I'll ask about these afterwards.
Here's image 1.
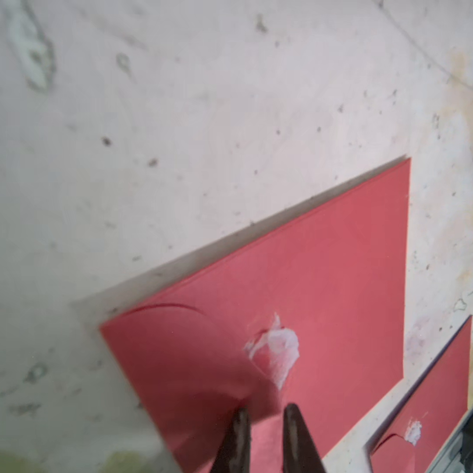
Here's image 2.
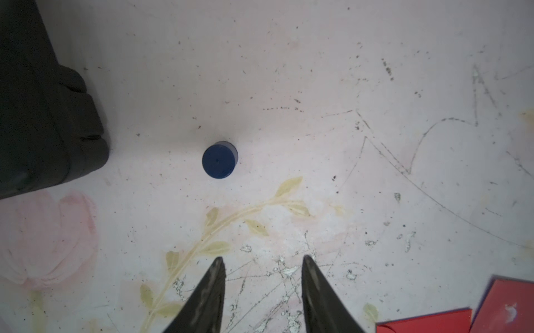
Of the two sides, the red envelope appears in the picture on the right.
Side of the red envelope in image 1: right.
